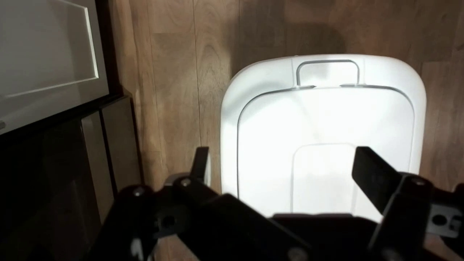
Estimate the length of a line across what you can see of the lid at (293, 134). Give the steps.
Real span: about 30.7 cm
Endpoints: (221, 131), (422, 141)
Span in pixels = sqrt((422 - 221)^2 + (141 - 131)^2) = 201 px
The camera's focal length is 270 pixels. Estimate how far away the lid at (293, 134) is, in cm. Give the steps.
Depth = focal length * real span / span in pixels = 270 * 30.7 / 201 = 41.2 cm
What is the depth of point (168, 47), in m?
0.91
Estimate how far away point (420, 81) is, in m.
0.39
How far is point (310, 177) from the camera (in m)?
0.41
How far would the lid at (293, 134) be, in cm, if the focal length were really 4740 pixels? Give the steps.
Depth = focal length * real span / span in pixels = 4740 * 30.7 / 201 = 724.0 cm
